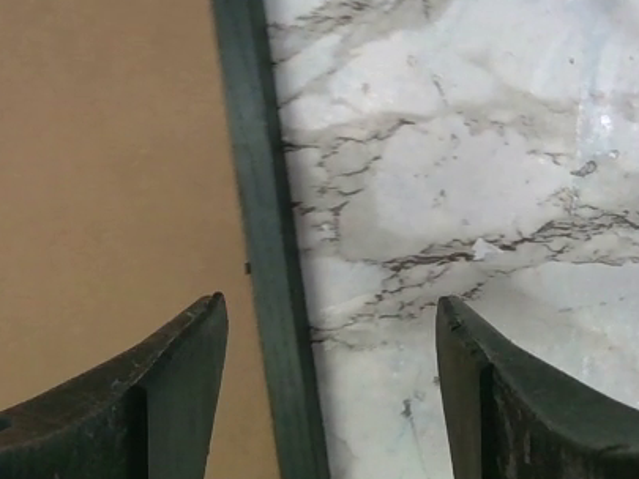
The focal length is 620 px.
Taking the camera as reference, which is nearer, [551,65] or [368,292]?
[551,65]

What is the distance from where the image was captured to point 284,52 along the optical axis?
0.22 meters

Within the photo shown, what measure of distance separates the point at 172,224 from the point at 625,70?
16.5 centimetres

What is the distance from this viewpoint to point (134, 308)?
0.24m

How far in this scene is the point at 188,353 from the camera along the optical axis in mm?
117

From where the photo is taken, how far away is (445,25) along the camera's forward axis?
0.677 ft

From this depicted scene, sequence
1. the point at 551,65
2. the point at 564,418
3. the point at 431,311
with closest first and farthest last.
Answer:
the point at 564,418
the point at 551,65
the point at 431,311

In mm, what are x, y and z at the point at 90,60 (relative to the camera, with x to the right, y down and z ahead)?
(-85, -66, 232)

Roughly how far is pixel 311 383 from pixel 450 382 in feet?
0.34

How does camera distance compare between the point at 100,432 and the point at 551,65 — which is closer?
the point at 100,432

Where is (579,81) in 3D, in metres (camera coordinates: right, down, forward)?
(0.086, -0.052, 0.197)

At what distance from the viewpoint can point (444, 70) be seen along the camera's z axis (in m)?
0.21

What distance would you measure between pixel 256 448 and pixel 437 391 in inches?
2.82

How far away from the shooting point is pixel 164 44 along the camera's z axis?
0.733ft

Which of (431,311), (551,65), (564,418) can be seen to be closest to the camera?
(564,418)

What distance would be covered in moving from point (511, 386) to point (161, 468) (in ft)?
0.19

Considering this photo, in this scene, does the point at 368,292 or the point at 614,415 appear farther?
the point at 368,292

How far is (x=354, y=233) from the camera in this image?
8.83 inches

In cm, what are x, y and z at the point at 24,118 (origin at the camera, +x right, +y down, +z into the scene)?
(-11.4, -4.7, 24.3)

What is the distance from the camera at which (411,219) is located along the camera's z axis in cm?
21.8

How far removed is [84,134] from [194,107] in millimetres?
47

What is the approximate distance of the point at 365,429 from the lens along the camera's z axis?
0.23 m
